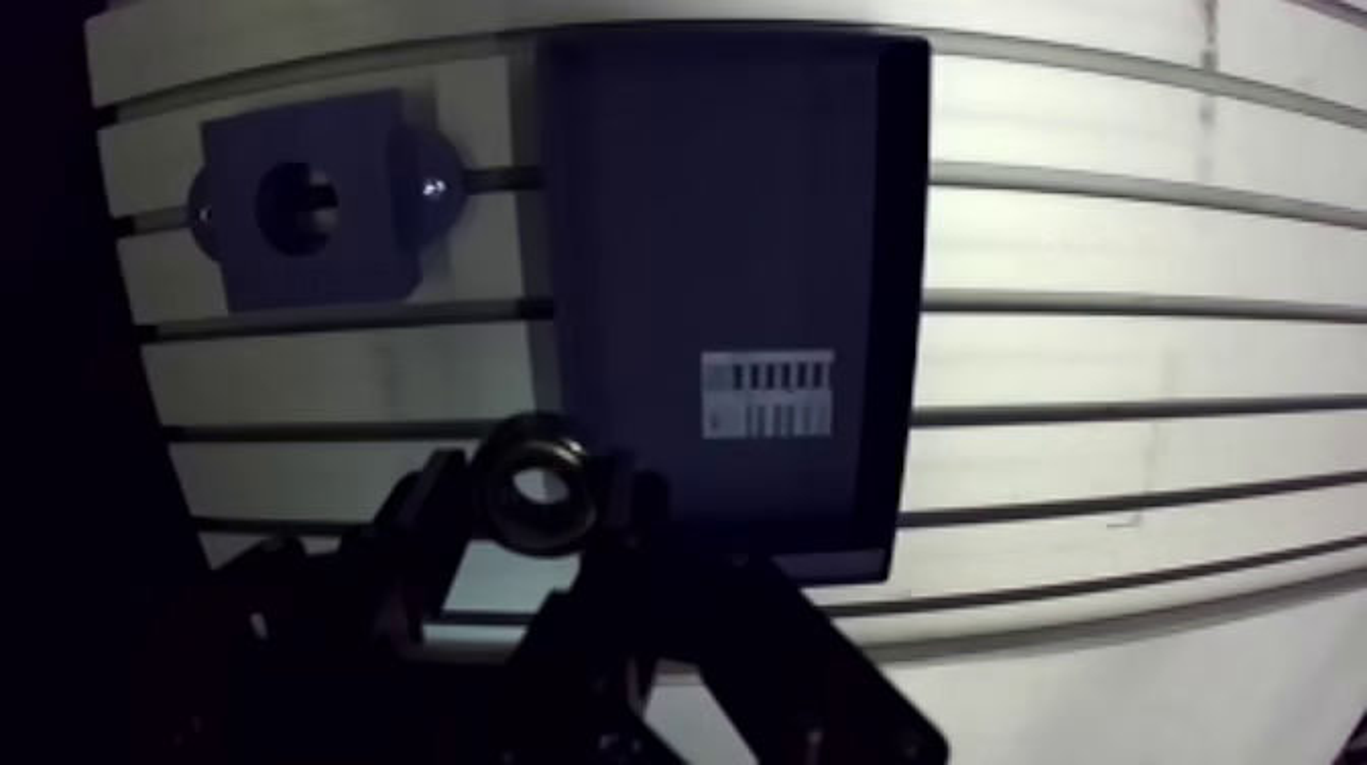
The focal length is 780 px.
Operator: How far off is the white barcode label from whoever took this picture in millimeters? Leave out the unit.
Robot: 296
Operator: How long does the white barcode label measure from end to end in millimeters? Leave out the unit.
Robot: 50
